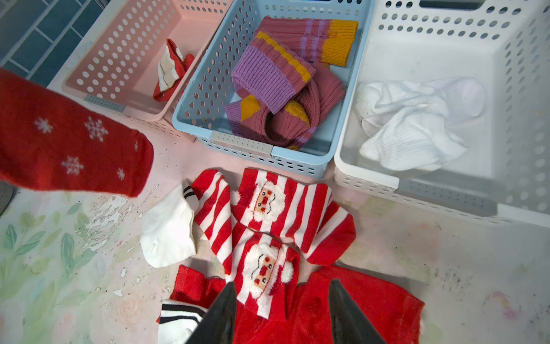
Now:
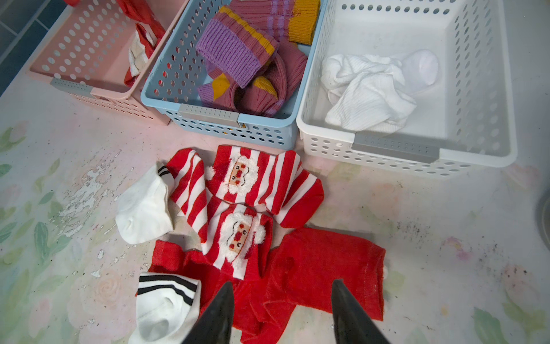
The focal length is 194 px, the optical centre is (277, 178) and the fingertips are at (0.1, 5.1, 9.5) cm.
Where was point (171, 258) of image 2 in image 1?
[194, 286]
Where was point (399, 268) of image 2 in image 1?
[436, 321]
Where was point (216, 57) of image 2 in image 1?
[251, 84]
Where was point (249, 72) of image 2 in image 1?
[283, 98]
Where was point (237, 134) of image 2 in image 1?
[265, 160]
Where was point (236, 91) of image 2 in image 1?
[267, 116]
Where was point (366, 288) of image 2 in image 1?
[401, 342]
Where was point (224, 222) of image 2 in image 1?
[249, 252]
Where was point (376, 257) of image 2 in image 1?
[413, 311]
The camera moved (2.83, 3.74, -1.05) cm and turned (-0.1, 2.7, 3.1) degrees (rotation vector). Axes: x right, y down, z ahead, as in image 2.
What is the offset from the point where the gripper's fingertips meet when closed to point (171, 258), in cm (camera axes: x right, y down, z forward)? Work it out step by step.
Same point in image 1: (194, 286)
Lens distortion: small
Corrected for the turn = (194, 286) rotated by (0.1, -2.7, -3.1) degrees = (189, 292)
Parallax in y = 292 - 258 = 34 px
Pixels from centre = 292 - 178 = 114 px
Depth = (focal length * move down - pixels from centre * move ahead) / parallax = (194 * 3.74 - 114 * (-1.05)) / 34 = (725.56 - (-119.7)) / 34 = 845.26 / 34 = 24.9 cm
Right of the camera ≈ -13.7 cm
Down from the camera ≈ 9.6 cm
From the fingertips = (right, down, depth) - fingertips = (-13.7, 9.6, 24.9) - (0.1, 5.1, 9.5) = (-13.8, 4.5, 15.4) cm
Between the fingers? no
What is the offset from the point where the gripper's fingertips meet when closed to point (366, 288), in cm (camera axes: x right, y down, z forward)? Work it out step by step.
Same point in image 1: (401, 342)
Lens distortion: small
Corrected for the turn = (401, 342) rotated by (0.1, -2.7, -3.1) degrees = (397, 330)
Parallax in y = 330 - 288 = 42 px
Pixels from centre = 330 - 178 = 152 px
Depth = (focal length * move down - pixels from centre * move ahead) / parallax = (194 * 3.74 - 152 * (-1.05)) / 42 = (725.56 - (-159.6)) / 42 = 885.16 / 42 = 21.1 cm
Right of the camera ≈ 9.7 cm
Down from the camera ≈ 11.2 cm
From the fingertips = (right, down, depth) - fingertips = (9.7, 11.2, 21.1) - (0.1, 5.1, 9.5) = (9.6, 6.1, 11.6) cm
Between the fingers? no
